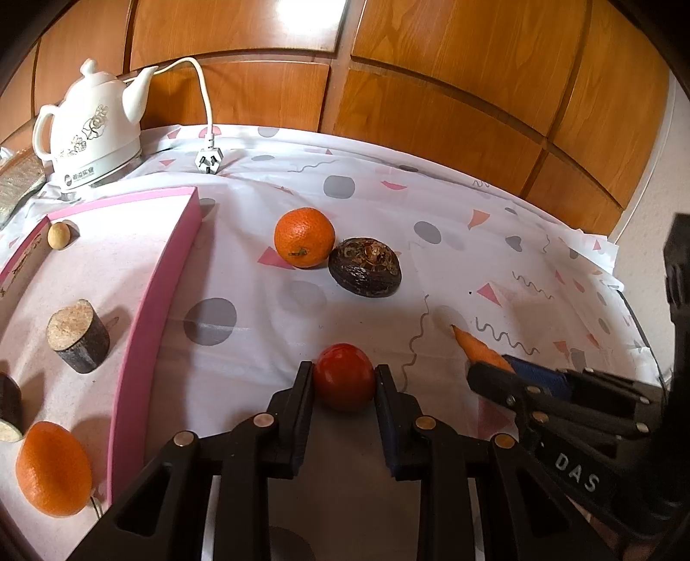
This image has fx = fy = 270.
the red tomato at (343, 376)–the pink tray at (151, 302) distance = 9.3 cm
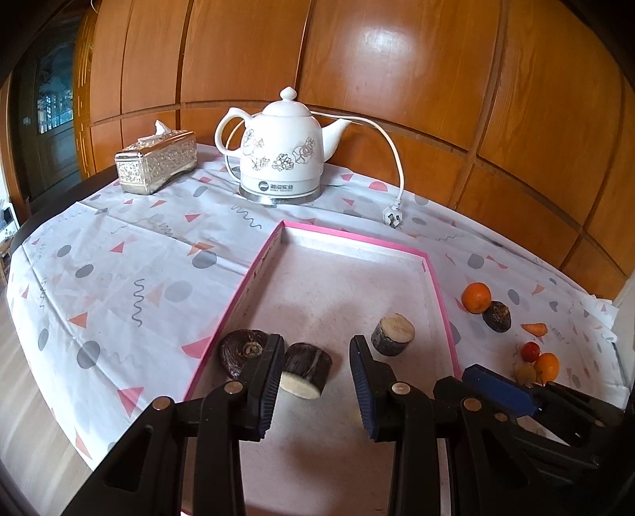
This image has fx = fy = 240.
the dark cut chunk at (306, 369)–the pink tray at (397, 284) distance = 16.6 cm
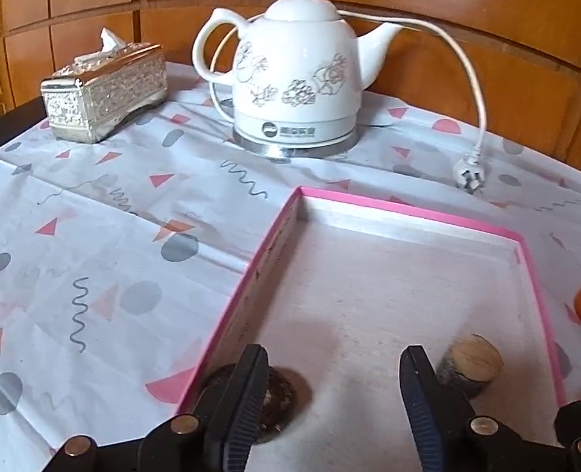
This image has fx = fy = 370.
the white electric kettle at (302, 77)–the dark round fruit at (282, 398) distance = 29.1 cm
